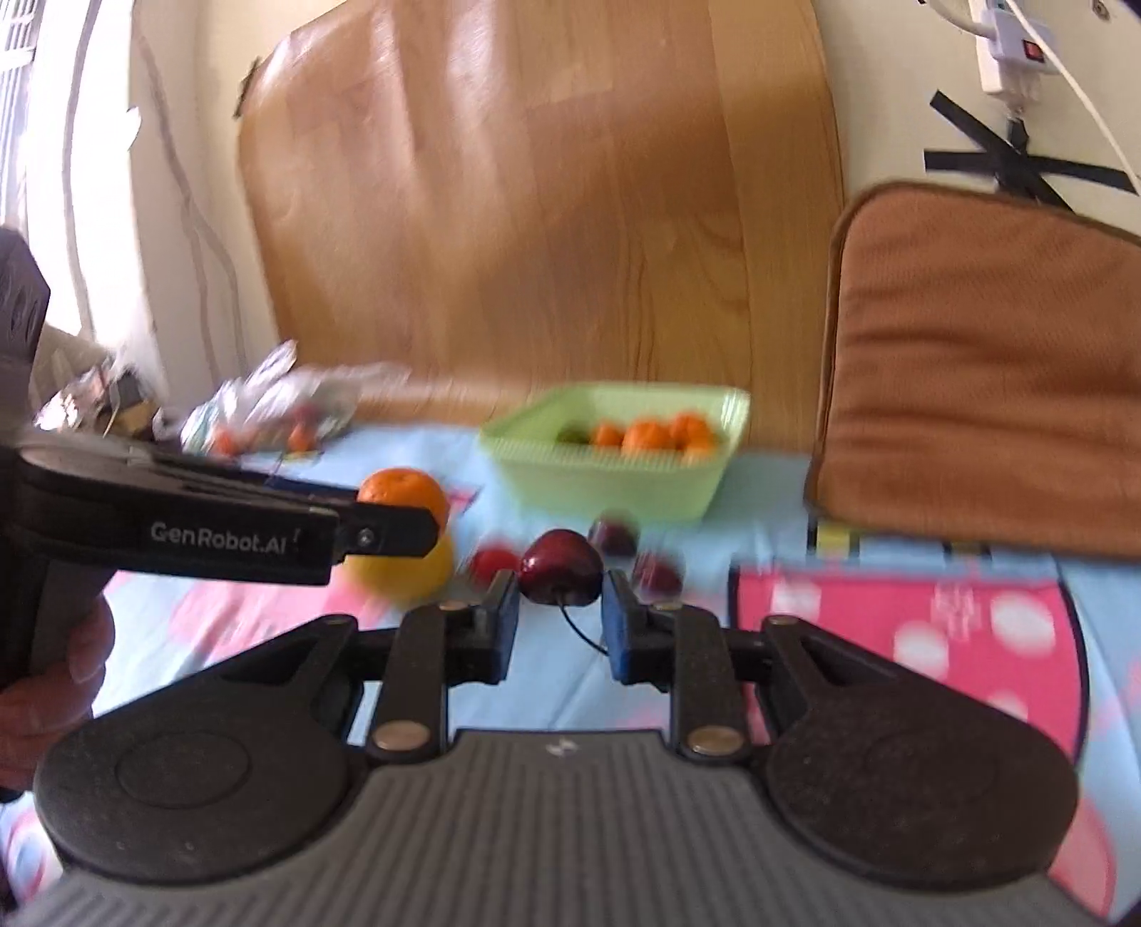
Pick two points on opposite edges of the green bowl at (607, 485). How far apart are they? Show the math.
Physical size ~ 15.3 cm
Edge pixels: (483, 448), (732, 457)
Size in the image = sqrt((732 - 483)**2 + (457 - 448)**2) = 249 px
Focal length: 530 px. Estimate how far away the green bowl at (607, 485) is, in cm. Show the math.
Distance from the camera = focal length * physical size / size in the image = 530 * 15.3 / 249 = 32.6 cm
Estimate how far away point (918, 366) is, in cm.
34.6
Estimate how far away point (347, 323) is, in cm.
64.6
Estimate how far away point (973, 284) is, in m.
0.298
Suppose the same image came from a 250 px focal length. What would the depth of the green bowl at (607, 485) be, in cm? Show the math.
Distance from the camera = focal length * physical size / size in the image = 250 * 15.3 / 249 = 15.4 cm
